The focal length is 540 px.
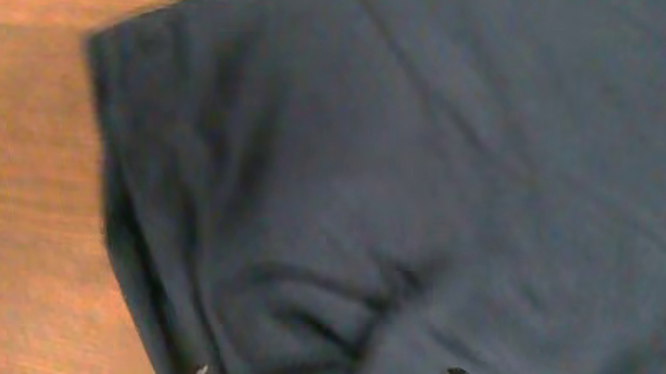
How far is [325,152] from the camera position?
22.8 cm

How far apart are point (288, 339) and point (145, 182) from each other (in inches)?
3.75

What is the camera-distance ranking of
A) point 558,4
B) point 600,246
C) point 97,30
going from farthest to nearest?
point 97,30 > point 558,4 > point 600,246

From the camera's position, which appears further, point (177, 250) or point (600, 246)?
point (177, 250)

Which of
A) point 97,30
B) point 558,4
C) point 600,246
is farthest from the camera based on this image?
point 97,30

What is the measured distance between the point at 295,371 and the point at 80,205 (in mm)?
124

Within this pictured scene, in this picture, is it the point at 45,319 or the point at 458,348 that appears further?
the point at 45,319

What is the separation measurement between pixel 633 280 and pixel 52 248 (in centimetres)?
24.1

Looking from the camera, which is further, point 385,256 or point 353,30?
point 353,30

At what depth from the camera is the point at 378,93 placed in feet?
0.752

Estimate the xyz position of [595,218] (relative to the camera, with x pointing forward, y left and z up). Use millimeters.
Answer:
(203, -98, -12)

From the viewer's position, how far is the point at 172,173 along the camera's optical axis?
0.239 meters

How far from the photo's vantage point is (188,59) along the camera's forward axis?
0.818 ft

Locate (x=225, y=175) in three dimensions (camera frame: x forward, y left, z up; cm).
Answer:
(23.4, 4.7, 0.5)

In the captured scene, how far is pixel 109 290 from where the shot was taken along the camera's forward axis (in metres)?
0.232

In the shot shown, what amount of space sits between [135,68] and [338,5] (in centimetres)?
10.0

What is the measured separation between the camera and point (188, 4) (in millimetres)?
256

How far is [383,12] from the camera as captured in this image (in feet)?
0.776

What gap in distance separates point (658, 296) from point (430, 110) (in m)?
0.108

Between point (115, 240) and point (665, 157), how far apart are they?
226mm

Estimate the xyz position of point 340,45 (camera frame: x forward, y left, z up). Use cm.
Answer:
(23.7, -0.3, 6.2)

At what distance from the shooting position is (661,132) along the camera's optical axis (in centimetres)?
20.5

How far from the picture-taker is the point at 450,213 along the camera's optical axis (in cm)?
21.3
